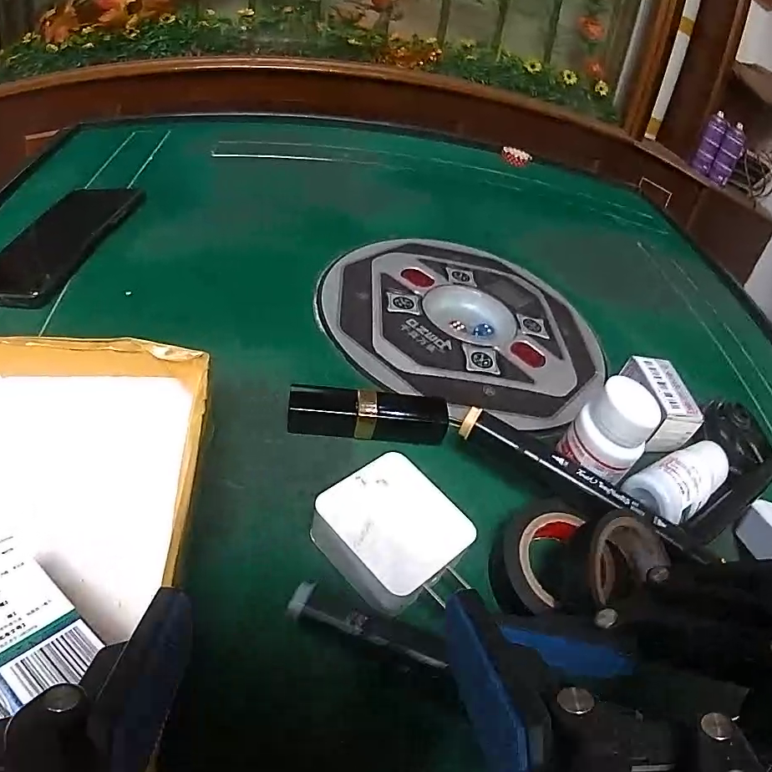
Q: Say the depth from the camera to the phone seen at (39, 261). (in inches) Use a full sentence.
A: The camera sees the phone seen at (39, 261) at a depth of 11.5 inches.
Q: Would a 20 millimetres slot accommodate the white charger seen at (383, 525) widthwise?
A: No
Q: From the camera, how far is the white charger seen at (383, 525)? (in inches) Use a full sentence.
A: From the lens, the white charger seen at (383, 525) is about 6.9 inches away.
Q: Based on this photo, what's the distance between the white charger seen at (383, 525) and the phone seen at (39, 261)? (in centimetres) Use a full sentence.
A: The 3D distance between the white charger seen at (383, 525) and the phone seen at (39, 261) comes to 28.8 centimetres.
